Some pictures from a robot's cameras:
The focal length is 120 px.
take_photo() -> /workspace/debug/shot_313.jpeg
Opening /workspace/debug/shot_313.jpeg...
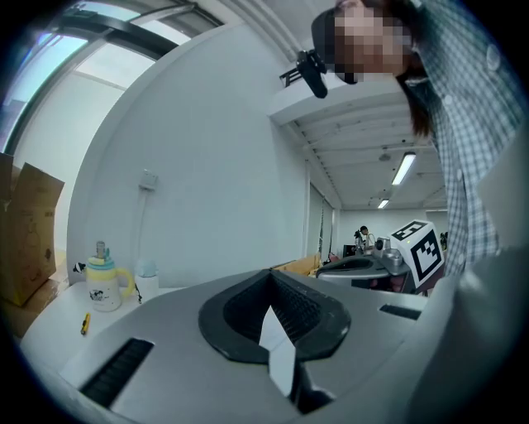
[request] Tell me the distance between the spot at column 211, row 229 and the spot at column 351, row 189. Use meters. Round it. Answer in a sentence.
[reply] Going straight from the spot at column 211, row 229 to the spot at column 351, row 189 covers 3.7 metres.
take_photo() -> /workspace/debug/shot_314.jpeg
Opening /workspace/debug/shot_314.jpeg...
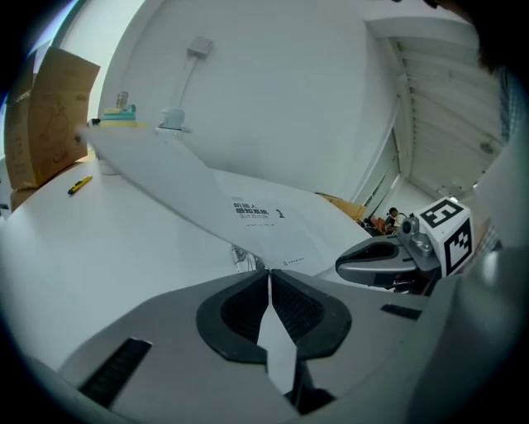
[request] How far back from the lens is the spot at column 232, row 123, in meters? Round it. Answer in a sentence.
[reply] In this image, the depth of the spot at column 232, row 123 is roughly 0.5 metres.
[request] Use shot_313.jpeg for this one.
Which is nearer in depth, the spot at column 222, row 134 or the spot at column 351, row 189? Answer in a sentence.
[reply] Checking the spot at column 222, row 134 against the spot at column 351, row 189, the one with less depth is the spot at column 222, row 134.
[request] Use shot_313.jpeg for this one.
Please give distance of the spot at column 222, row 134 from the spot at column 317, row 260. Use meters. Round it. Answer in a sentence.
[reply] The distance of the spot at column 222, row 134 from the spot at column 317, row 260 is about 2.5 metres.
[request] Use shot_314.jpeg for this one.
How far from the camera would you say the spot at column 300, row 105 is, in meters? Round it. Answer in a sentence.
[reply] From the look of it, the spot at column 300, row 105 is 0.6 metres from the camera.
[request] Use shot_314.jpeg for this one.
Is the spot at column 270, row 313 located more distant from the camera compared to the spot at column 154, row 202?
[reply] No.
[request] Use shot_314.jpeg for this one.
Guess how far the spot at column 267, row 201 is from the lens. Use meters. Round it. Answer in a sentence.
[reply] The spot at column 267, row 201 is at a depth of 0.4 metres.
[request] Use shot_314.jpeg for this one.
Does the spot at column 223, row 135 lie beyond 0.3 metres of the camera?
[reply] Yes.
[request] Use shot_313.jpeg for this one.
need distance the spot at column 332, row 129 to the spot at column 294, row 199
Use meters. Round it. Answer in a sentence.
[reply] The spot at column 332, row 129 and the spot at column 294, row 199 sit about 1.2 metres from each other.
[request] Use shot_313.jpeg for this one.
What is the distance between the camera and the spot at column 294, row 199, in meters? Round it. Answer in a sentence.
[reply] From the look of it, the spot at column 294, row 199 is 1.6 metres from the camera.
